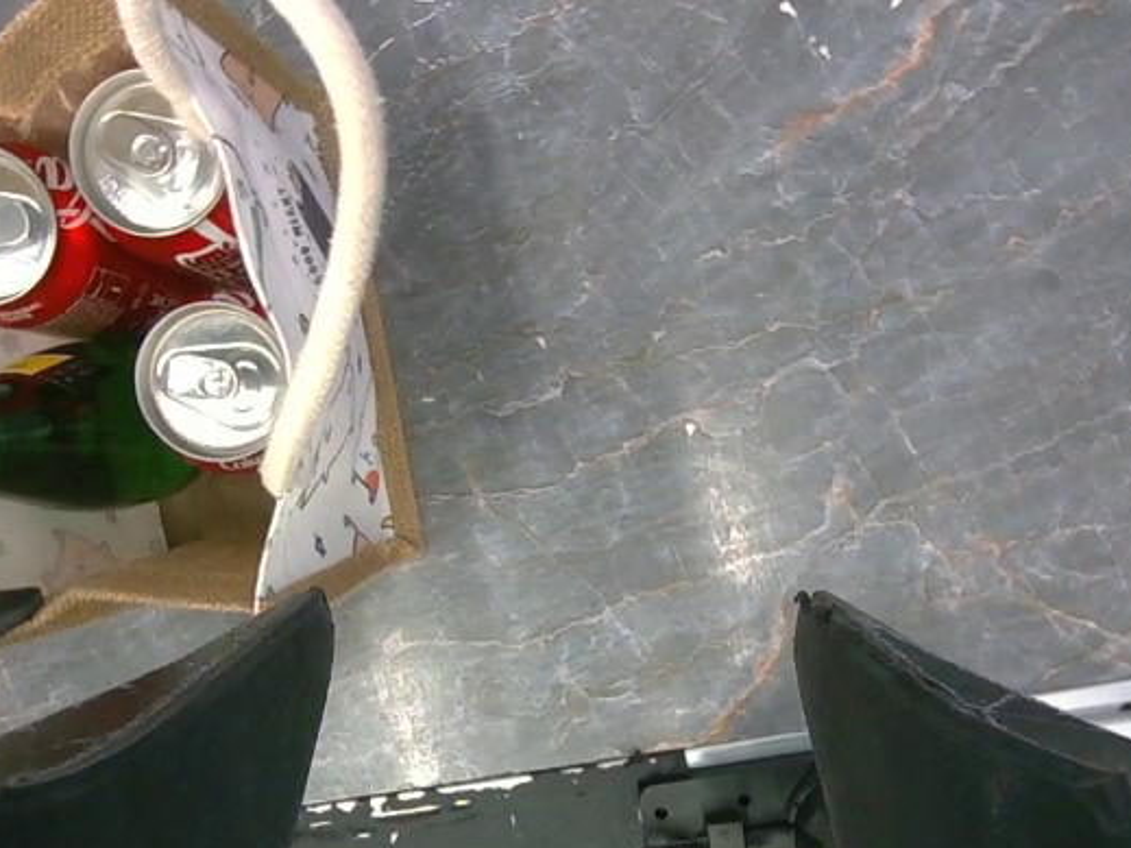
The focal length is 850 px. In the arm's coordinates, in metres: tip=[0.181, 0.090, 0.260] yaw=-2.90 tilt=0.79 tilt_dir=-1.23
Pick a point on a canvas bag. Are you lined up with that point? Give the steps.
Canvas bag: at (20, 92)
Spot straight below the gripper: (617, 508)
Error right in the picture ≈ -0.182 m
Error up in the picture ≈ 0.140 m
Picture right, in the arm's axes = (cos(yaw), sin(yaw)) = (cos(-2.90), sin(-2.90)) = (-0.971, -0.239)
Picture up, in the arm's axes = (-sin(yaw), cos(yaw)) = (0.239, -0.971)
Move = error right × picture right + error up × picture up = -0.182 × (-0.971, -0.239) + 0.140 × (0.239, -0.971) = (0.210, -0.092) m
Target = tip + move = (0.181, 0.090) + (0.210, -0.092) = (0.391, -0.002) m
Distance to move = √(0.210² + (-0.092)²) = 0.229 m
Lined up (within 0.02 m)? 0.229 ≥ 0.02, so no
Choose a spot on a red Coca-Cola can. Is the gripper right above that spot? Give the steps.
Red Coca-Cola can: at (1, 234)
Spot straight below the gripper: (617, 508)
Error right in the picture ≈ -0.205 m
Error up in the picture ≈ 0.101 m
Picture right, in the arm's axes = (cos(yaw), sin(yaw)) = (cos(-2.90), sin(-2.90)) = (-0.971, -0.239)
Picture up, in the arm's axes = (-sin(yaw), cos(yaw)) = (0.239, -0.971)
Move = error right × picture right + error up × picture up = -0.205 × (-0.971, -0.239) + 0.101 × (0.239, -0.971) = (0.223, -0.049) m
Target = tip + move = (0.181, 0.090) + (0.223, -0.049) = (0.404, 0.041) m
Distance to move = √(0.223² + (-0.049)²) = 0.228 m
Lined up (within 0.02 m)? 0.228 ≥ 0.02, so no
